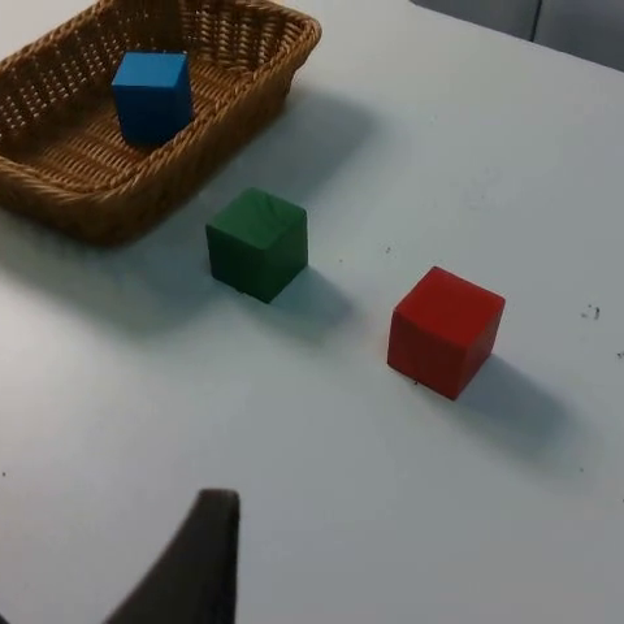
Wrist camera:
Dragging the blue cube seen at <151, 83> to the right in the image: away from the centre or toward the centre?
toward the centre
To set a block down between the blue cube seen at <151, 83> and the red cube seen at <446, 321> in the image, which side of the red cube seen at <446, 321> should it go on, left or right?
left
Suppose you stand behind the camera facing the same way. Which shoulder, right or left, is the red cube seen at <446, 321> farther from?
left
